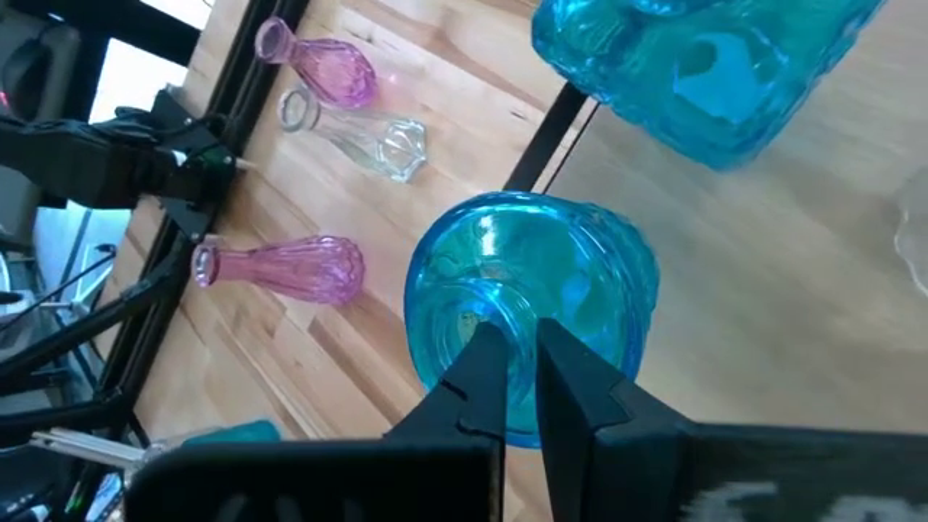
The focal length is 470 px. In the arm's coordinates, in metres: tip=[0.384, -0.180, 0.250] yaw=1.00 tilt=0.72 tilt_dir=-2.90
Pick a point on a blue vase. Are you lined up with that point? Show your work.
Blue vase: pixel (587, 277)
Spot straight below the gripper: (688, 323)
Gap right in the image: about 0.011 m (as if seen from straight overhead; perspective puts the point's pixel left of the landing spot)
Gap up in the image: about 0.016 m
Image right, in the arm's axes = (cos(yaw), sin(yaw)) = (cos(1.00), sin(1.00)) = (0.540, 0.841)
Image up, in the arm's axes = (-sin(yaw), cos(yaw)) = (-0.841, 0.540)
Move = gap right * image right + gap up * image up = 0.011 * (0.540, 0.841) + 0.016 * (-0.841, 0.540) = (-0.008, 0.018) m
Goal = tip + move = (0.384, -0.180) + (-0.008, 0.018) = (0.376, -0.162) m
Distance to move = sqrt((-0.008)^2 + 0.018^2) = 0.01970 m
Lined up (within 0.02 m)? 0.01970 < 0.02, so yes
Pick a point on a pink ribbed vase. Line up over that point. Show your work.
Pink ribbed vase: pixel (308, 268)
Spot straight below the gripper: (688, 323)
Gap right in the image: about -0.309 m
Gap up in the image: about 0.046 m
Image right, in the arm's axes = (cos(yaw), sin(yaw)) = (cos(1.00), sin(1.00)) = (0.540, 0.841)
Image up, in the arm's axes = (-sin(yaw), cos(yaw)) = (-0.841, 0.540)
Move = gap right * image right + gap up * image up = -0.309 * (0.540, 0.841) + 0.046 * (-0.841, 0.540) = (-0.206, -0.235) m
Goal = tip + move = (0.384, -0.180) + (-0.206, -0.235) = (0.178, -0.415) m
Distance to move = sqrt((-0.206)^2 + (-0.235)^2) = 0.313 m
Lined up already (within 0.02 m)? 0.313 >= 0.02, so no
